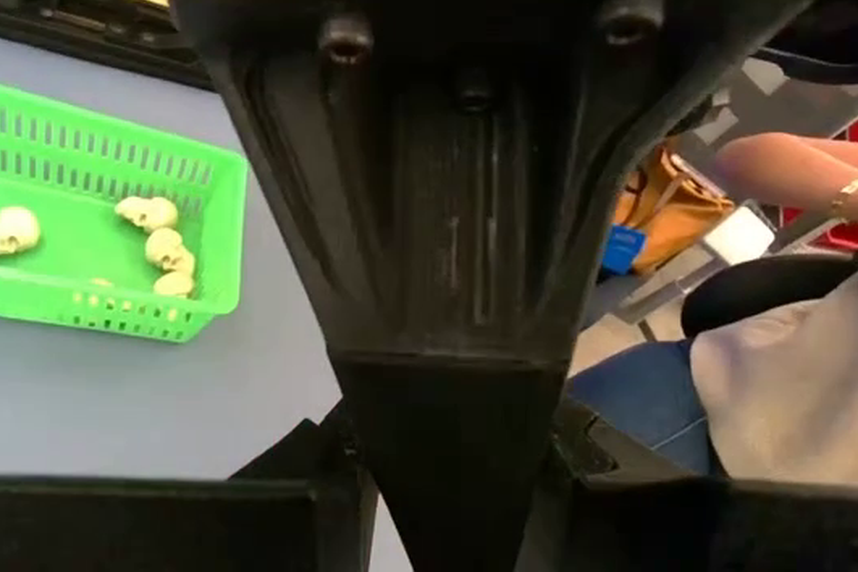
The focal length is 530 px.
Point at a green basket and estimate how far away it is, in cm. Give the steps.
Position in the image: (52, 218)
Edges: (30, 320), (61, 102)
Size in pixels = √((61 - 30)² + (320 - 102)²) = 220 px
Actual size ≈ 11.5 cm
Distance from the camera = focal length · actual size / size in pixels = 530 · 11.5 / 220 = 27.7 cm
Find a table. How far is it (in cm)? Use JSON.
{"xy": [212, 411], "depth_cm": 27.5}
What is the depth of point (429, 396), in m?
0.062
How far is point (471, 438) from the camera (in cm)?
6.4
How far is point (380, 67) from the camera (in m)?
0.051
